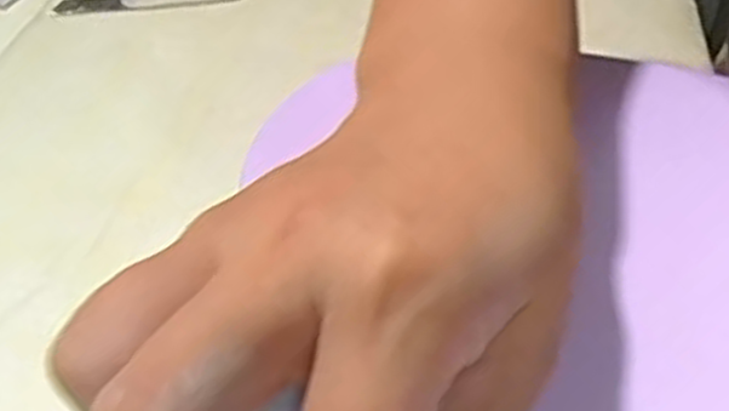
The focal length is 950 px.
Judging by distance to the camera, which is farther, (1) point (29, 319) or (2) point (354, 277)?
(1) point (29, 319)

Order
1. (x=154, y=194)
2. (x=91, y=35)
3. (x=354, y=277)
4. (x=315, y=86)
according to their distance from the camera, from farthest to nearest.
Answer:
(x=91, y=35) → (x=154, y=194) → (x=315, y=86) → (x=354, y=277)

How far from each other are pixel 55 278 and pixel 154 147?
3.31 inches

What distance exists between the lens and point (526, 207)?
17.5cm

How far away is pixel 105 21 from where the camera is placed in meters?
0.480

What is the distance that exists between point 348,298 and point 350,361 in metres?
0.010

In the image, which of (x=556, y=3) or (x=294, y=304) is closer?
(x=294, y=304)

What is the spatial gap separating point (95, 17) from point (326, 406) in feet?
1.238

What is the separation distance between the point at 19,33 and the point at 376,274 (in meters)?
0.368

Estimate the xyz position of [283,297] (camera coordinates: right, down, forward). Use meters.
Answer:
(-0.013, 0.015, 0.156)

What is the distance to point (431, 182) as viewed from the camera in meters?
0.173

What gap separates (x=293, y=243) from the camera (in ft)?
0.540

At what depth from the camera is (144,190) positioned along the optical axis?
0.369 metres

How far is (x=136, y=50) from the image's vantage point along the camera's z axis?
458mm

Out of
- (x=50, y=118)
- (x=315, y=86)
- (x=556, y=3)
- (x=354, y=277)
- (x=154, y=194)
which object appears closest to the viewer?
(x=354, y=277)

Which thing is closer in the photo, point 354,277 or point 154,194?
point 354,277

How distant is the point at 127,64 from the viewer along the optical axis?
1.468 ft

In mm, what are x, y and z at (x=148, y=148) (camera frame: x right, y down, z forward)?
(-91, -24, 393)

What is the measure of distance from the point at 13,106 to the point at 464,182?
303 millimetres

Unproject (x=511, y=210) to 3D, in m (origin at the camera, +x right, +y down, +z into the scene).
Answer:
(0.026, 0.001, 0.172)

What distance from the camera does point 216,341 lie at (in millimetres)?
147

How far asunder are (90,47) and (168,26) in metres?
0.042

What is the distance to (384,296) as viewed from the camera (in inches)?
6.03
